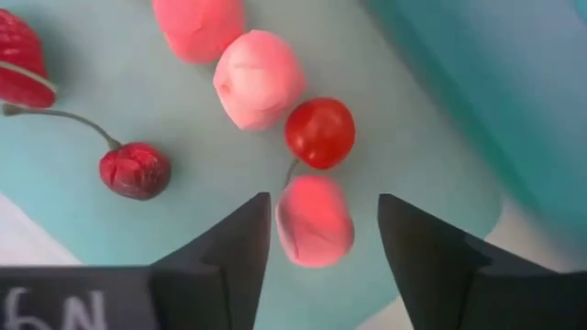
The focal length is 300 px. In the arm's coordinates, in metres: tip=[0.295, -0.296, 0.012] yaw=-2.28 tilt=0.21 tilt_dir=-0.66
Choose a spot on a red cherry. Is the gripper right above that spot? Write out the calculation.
Red cherry: at (321, 133)
Spot straight below the gripper: (321, 214)
Gap right in the image ≈ -0.001 m
Gap up in the image ≈ 0.029 m
Image right, in the arm's axes = (cos(yaw), sin(yaw)) = (cos(-2.28), sin(-2.28)) = (-0.651, -0.759)
Image up, in the arm's axes = (-sin(yaw), cos(yaw)) = (0.759, -0.651)
Move = gap right × image right + gap up × image up = -0.001 × (-0.651, -0.759) + 0.029 × (0.759, -0.651) = (0.023, -0.018) m
Goal = tip + move = (0.295, -0.296) + (0.023, -0.018) = (0.318, -0.314) m
Length of the move = √(0.023² + (-0.018)²) = 0.029 m
Lined up (within 0.02 m)? 0.029 ≥ 0.02, so no
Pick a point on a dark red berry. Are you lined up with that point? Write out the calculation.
Dark red berry: at (135, 171)
Spot straight below the gripper: (321, 214)
Gap right in the image ≈ -0.070 m
Gap up in the image ≈ 0.014 m
Image right, in the arm's axes = (cos(yaw), sin(yaw)) = (cos(-2.28), sin(-2.28)) = (-0.651, -0.759)
Image up, in the arm's axes = (-sin(yaw), cos(yaw)) = (0.759, -0.651)
Move = gap right × image right + gap up × image up = -0.070 × (-0.651, -0.759) + 0.014 × (0.759, -0.651) = (0.056, 0.044) m
Goal = tip + move = (0.295, -0.296) + (0.056, 0.044) = (0.351, -0.252) m
Length of the move = √(0.056² + 0.044²) = 0.071 m
Lined up (within 0.02 m)? 0.071 ≥ 0.02, so no
